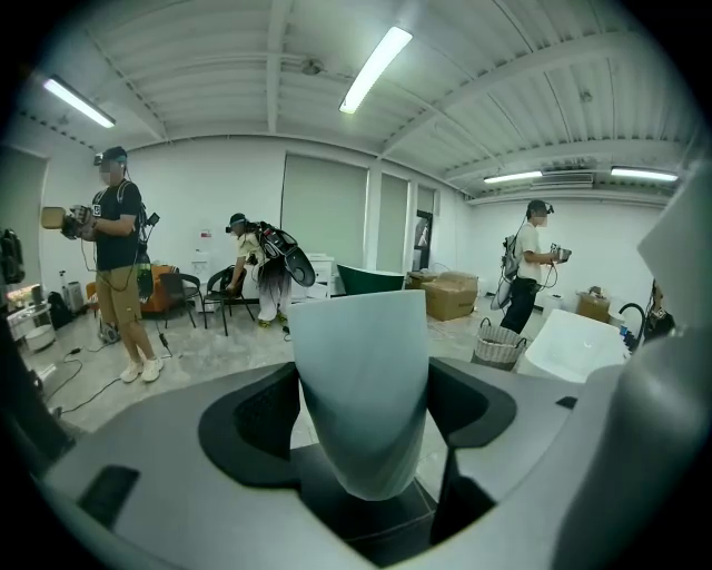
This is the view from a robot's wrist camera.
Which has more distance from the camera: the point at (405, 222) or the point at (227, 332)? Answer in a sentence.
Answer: Of the point at (227, 332) and the point at (405, 222), the more distant from the viewpoint is the point at (405, 222).
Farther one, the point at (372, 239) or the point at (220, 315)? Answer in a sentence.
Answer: For the point at (372, 239) versus the point at (220, 315), the deeper object is the point at (372, 239).
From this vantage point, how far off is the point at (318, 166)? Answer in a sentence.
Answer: The distance from the camera to the point at (318, 166) is 2.53m.
